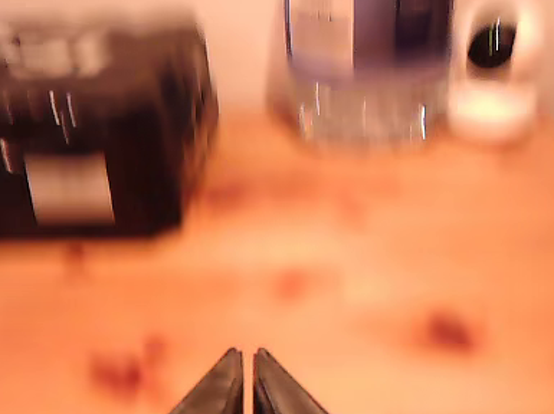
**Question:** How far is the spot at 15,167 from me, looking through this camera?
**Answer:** 0.470 m.

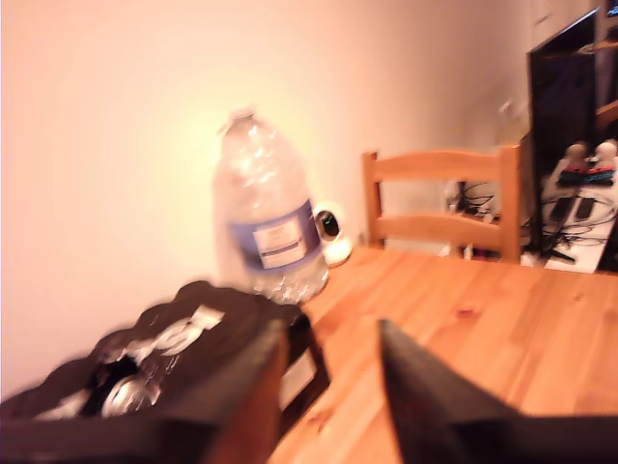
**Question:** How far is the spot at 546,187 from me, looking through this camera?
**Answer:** 1.787 m.

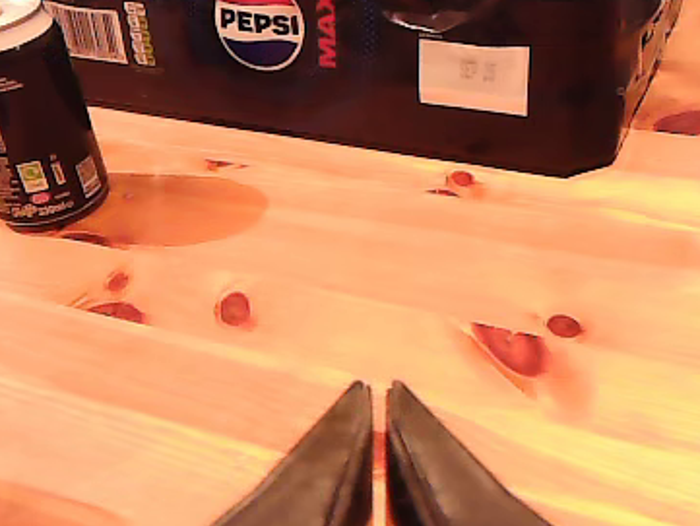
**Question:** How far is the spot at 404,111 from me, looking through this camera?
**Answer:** 0.492 m.

